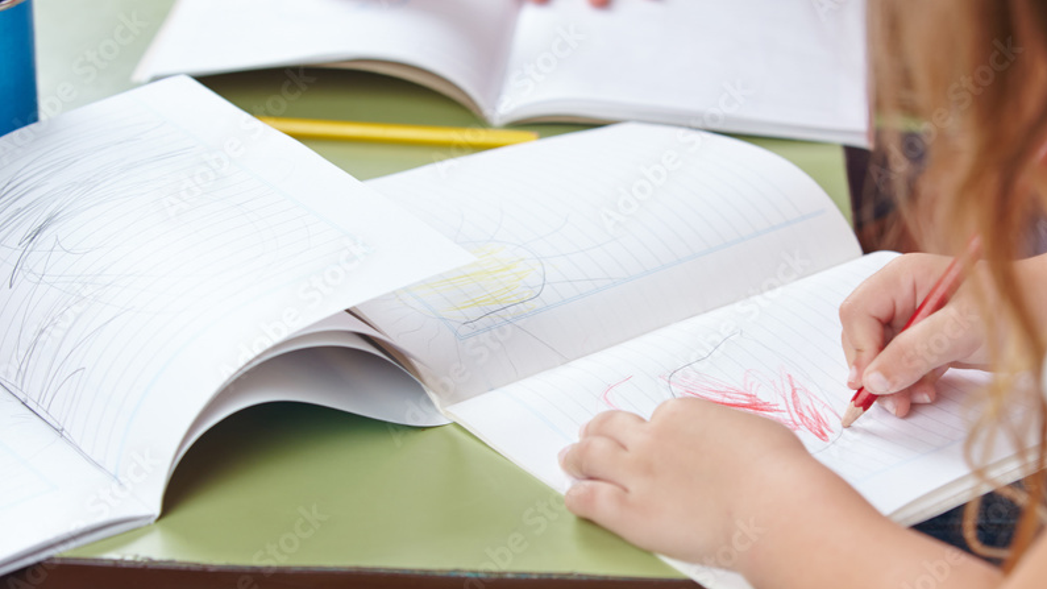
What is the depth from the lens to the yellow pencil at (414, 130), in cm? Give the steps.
Opposite edges: (268, 125), (536, 139)
Actual size across the view ≈ 17.1 cm
Apparent size = √((536 − 268)² + (139 − 125)²) = 268 px
Focal length ≈ 3050 px
Depth = focal length × actual size / apparent size = 3050 × 17.1 / 268 = 194.6 cm
